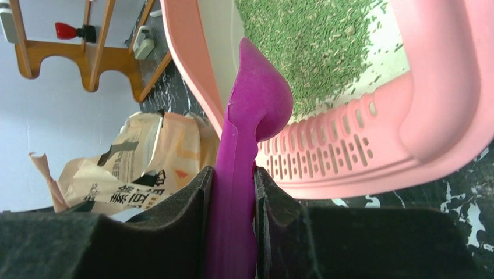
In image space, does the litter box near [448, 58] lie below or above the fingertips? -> above
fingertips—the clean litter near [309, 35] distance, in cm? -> 23.2 centimeters
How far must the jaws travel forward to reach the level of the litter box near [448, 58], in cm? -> 3.8 centimeters
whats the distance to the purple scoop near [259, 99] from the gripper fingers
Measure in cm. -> 5.3 centimeters
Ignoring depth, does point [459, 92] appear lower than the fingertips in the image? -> no
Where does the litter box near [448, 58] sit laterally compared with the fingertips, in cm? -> right by 11.8 centimeters
